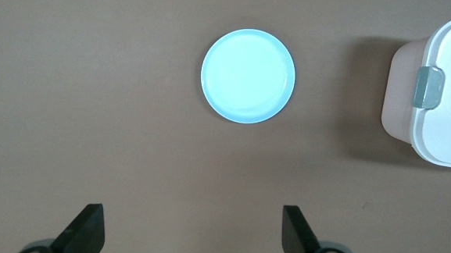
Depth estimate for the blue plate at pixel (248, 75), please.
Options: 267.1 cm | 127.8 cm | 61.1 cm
61.1 cm
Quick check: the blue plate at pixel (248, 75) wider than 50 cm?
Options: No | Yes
No
